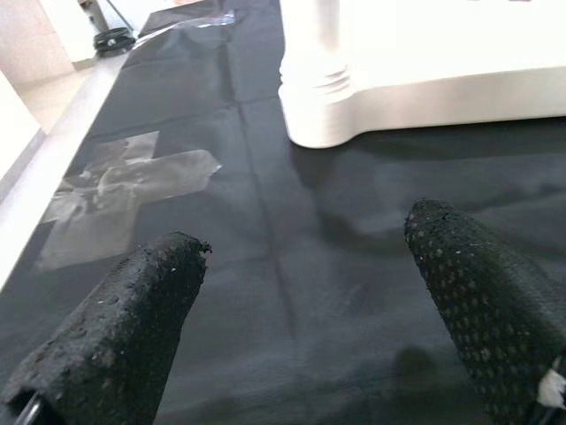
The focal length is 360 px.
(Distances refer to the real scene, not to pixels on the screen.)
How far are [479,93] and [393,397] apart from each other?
0.627 ft

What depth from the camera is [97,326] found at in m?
0.060

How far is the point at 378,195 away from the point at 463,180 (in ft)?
0.163

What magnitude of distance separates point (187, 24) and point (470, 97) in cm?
50.1

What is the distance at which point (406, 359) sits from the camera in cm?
14.3

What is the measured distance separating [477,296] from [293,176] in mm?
174

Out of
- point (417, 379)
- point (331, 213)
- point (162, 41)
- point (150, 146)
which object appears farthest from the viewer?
point (162, 41)

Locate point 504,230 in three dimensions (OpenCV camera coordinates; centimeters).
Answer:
(10.9, 0.9, 17.6)

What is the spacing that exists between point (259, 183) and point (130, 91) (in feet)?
0.848

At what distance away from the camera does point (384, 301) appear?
16.0 centimetres

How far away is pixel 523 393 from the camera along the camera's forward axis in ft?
0.201

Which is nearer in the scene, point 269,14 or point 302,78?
point 302,78

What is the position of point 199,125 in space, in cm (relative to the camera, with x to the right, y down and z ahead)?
(-7.3, -7.5, 31.5)

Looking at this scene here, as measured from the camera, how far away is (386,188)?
0.213m

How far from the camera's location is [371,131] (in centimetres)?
26.0

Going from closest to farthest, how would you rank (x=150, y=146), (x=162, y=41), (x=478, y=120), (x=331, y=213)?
(x=331, y=213) → (x=478, y=120) → (x=150, y=146) → (x=162, y=41)

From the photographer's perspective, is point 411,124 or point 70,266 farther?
point 411,124

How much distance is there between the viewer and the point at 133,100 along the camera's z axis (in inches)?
15.23

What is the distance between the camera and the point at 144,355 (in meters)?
0.067

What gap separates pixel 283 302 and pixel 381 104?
0.150 metres

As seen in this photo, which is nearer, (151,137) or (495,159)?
(495,159)

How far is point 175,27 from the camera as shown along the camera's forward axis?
0.578 m

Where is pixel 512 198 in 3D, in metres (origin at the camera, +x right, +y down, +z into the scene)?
(0.122, -0.007, 0.190)
